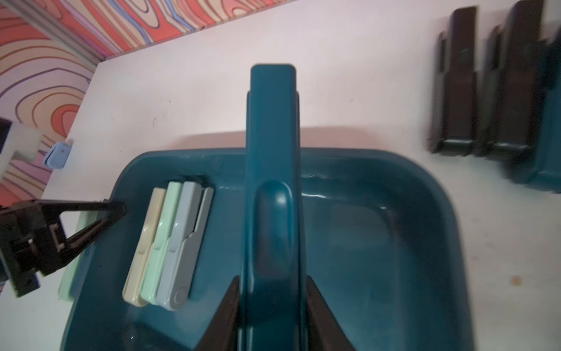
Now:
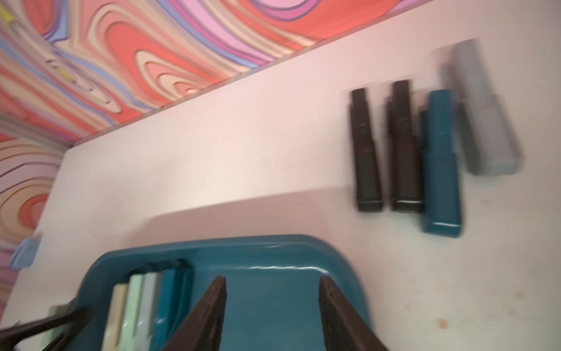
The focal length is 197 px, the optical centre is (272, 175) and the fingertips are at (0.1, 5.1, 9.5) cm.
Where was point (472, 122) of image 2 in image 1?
out of view
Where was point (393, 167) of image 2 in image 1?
[495, 105]
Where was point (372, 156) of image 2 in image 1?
[471, 89]
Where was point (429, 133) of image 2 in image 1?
[556, 69]
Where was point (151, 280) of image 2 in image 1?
[190, 187]
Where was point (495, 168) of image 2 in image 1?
out of view
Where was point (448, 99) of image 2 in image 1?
out of view
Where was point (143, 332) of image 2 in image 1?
[178, 234]
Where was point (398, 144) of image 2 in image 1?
[509, 78]
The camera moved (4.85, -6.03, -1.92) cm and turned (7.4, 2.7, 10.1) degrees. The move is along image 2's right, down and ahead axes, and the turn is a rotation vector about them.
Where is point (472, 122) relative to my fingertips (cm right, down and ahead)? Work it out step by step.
Same point in image 1: out of view, so can't triangulate
Depth by eye ≈ 20.1 cm
Right of the camera ≈ 20.5 cm
Down from the camera ≈ -5.0 cm
From the fingertips = (right, down, depth) - fingertips = (20.5, -5.0, 20.1) - (0.1, 5.1, 9.5) = (20.4, -10.1, 10.6) cm
Between the fingers? no
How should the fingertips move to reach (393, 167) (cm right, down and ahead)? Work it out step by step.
Same point in image 1: (495, 105)
Lens distortion: small
With the camera's turn undone = (495, 105) rotated by (-7.4, -2.7, -10.1) degrees = (454, 102)
Shift in y = 102 - 167 = -65 px
Pixels from centre = 102 - 175 = -73 px
Depth = (focal length * move down - pixels from centre * move ahead) / shift = (197 * (-6.03) - (-73) * (-1.92)) / (-65) = (-1187.91 - 140.16) / (-65) = -1328.07 / (-65) = 20.4 cm
Right of the camera = (x - centre x) * depth / focal length = (393 - 272) * 20.4 / 197 = 12.5 cm
Down from the camera = (y - centre y) * depth / focal length = (167 - 175) * 20.4 / 197 = -0.8 cm
From the fingertips = (right, down, depth) - fingertips = (12.5, -0.8, 20.4) - (0.1, 5.1, 9.5) = (12.4, -5.9, 10.9) cm
Between the fingers? no
